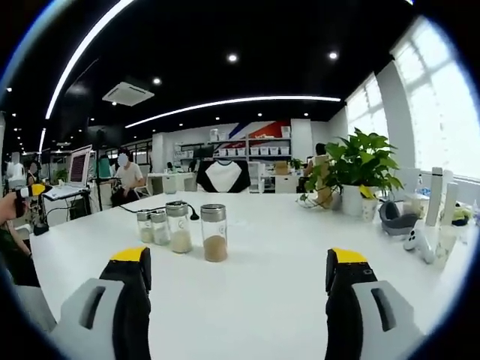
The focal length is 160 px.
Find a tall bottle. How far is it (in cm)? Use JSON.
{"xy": [214, 232], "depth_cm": 30.4}
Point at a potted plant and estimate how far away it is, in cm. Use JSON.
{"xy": [358, 169], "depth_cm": 46.2}
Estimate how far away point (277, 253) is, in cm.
33.6
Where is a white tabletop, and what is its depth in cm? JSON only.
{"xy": [277, 247], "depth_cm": 36.1}
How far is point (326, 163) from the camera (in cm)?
60.5
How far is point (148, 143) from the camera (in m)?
4.983
